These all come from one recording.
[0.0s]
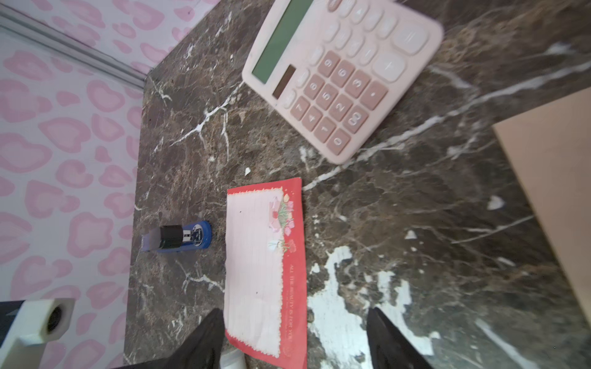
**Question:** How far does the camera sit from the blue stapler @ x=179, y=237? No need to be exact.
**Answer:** 10 in

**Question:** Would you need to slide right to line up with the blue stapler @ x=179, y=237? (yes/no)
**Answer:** No

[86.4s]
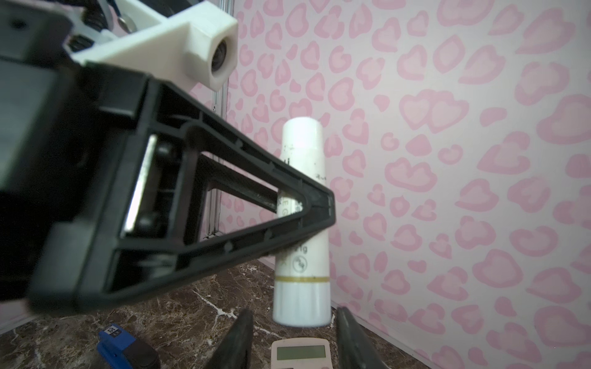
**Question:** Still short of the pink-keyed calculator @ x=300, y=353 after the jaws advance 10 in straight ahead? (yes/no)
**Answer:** No

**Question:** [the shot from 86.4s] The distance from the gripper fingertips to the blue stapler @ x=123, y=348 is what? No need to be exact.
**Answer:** 17 in

